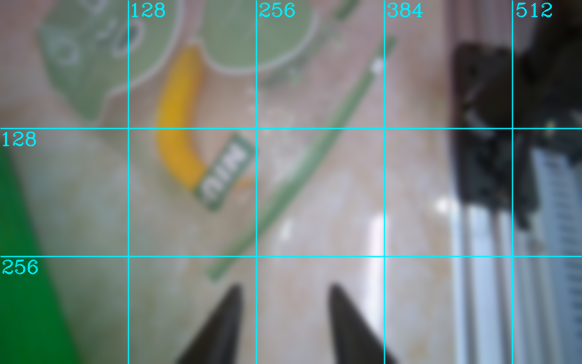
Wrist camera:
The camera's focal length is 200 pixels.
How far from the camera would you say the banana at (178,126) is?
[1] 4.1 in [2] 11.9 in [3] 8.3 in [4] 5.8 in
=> [3] 8.3 in
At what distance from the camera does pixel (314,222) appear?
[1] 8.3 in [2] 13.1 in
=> [1] 8.3 in
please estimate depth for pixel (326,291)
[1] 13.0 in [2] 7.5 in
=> [2] 7.5 in
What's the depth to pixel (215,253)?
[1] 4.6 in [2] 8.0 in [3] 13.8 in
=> [2] 8.0 in
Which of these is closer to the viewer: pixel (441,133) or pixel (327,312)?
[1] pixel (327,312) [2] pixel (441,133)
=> [1] pixel (327,312)
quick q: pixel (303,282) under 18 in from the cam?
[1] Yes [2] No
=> [1] Yes
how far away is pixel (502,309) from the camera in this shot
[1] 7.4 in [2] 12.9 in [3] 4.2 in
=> [1] 7.4 in
